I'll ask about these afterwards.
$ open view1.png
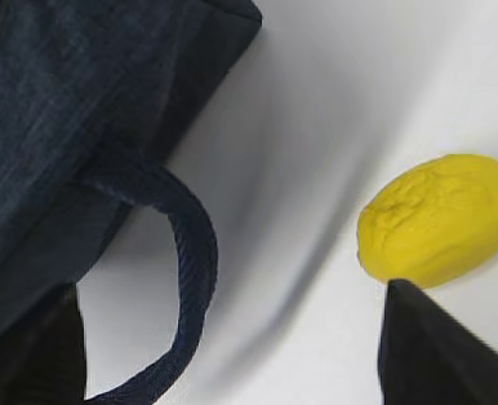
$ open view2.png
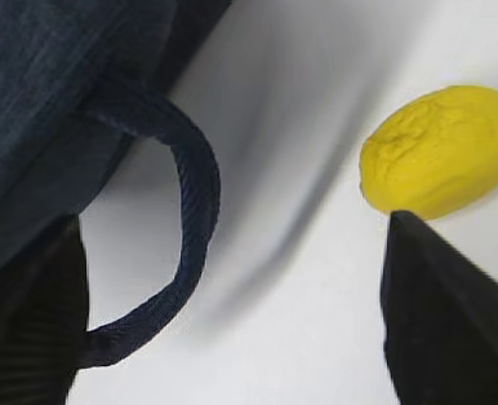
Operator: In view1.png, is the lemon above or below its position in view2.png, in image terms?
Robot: below
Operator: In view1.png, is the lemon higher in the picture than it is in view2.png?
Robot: no
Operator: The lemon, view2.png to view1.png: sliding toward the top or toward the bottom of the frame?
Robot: toward the bottom
